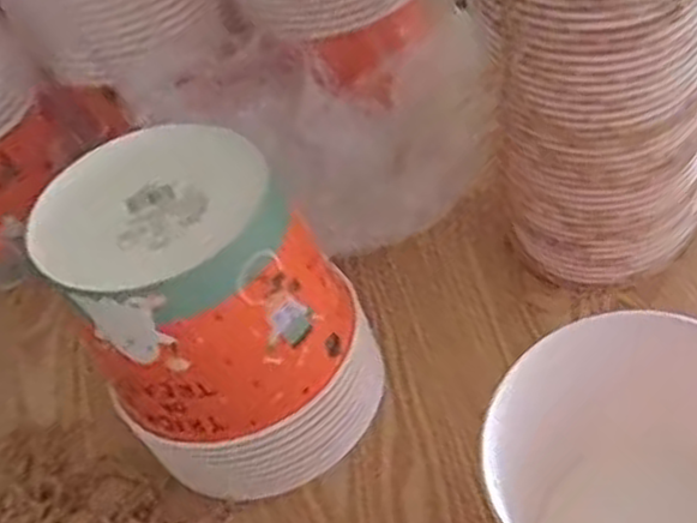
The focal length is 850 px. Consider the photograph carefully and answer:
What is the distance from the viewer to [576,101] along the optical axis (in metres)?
0.522

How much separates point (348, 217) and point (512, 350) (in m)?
0.166

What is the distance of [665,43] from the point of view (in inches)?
19.10

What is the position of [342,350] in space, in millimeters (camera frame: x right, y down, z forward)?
(0, 58, 569)

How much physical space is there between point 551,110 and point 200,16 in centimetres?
30.8

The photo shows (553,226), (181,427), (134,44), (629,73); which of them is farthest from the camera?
(134,44)

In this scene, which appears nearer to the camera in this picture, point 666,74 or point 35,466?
point 666,74

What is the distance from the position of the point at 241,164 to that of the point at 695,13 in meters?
0.287

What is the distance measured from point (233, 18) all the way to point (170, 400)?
0.326 meters

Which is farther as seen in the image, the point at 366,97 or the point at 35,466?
the point at 366,97

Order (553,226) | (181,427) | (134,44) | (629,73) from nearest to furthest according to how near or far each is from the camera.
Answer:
(629,73), (181,427), (553,226), (134,44)

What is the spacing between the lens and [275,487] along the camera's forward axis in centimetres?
61.0

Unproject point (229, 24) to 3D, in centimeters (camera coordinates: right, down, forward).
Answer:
(-8.5, -18.6, 71.8)

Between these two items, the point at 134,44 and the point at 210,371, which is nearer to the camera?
the point at 210,371

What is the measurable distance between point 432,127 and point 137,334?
30.9 centimetres

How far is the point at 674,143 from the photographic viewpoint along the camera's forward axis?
1.797ft

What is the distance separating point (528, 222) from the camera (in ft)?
2.092

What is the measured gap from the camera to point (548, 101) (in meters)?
0.528

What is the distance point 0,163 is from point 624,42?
1.610 ft

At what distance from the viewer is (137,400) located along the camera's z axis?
0.553 metres

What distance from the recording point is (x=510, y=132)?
573 millimetres

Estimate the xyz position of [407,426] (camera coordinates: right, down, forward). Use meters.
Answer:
(0.044, 0.117, 0.614)

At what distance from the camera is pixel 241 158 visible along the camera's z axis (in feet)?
1.736
